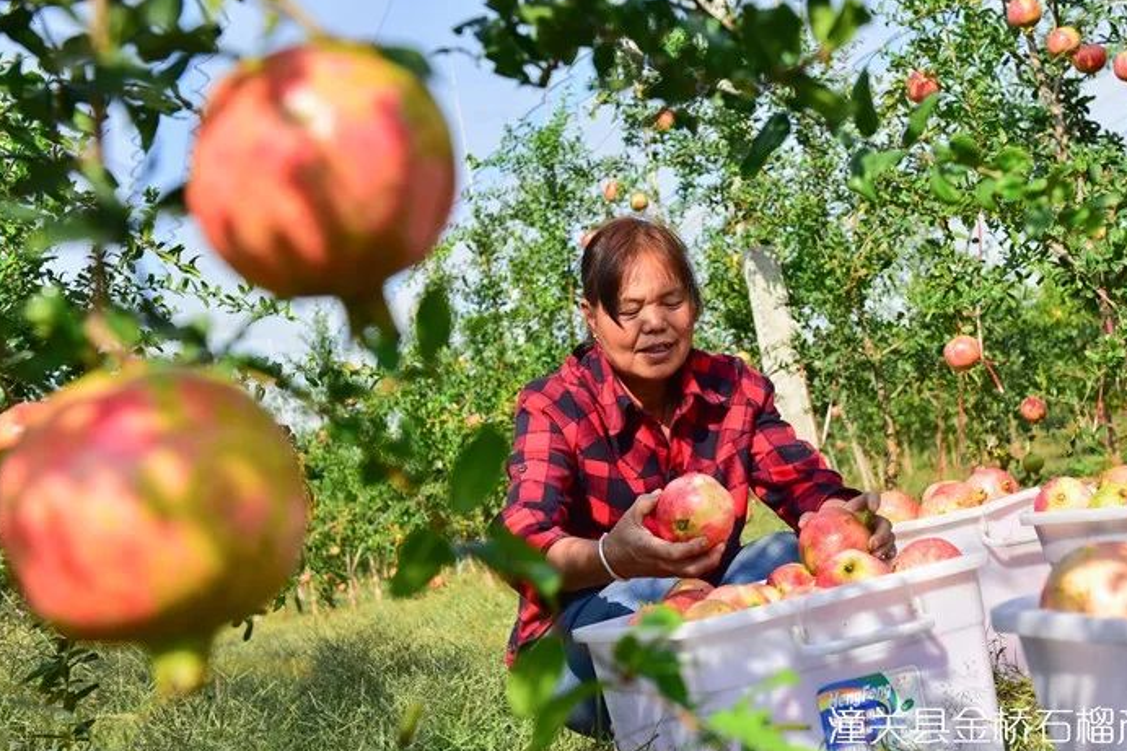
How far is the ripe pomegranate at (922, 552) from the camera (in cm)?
203.5
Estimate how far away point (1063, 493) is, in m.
2.533
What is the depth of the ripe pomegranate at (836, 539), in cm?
213.9
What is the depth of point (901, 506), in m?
2.989
